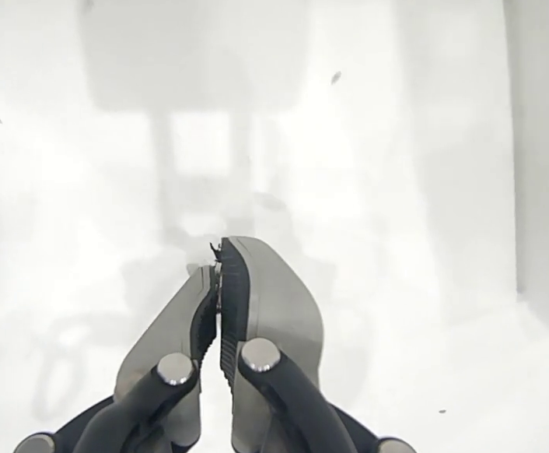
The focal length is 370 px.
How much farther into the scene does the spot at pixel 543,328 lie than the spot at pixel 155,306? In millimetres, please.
33
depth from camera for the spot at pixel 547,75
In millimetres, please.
116
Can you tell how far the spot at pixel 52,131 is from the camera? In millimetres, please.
119
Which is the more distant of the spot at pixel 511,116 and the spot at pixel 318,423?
spot at pixel 511,116
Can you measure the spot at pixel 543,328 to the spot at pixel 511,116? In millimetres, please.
107
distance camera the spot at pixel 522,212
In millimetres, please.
149
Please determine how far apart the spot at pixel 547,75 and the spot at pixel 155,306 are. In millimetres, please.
153
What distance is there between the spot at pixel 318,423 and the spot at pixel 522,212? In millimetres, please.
125
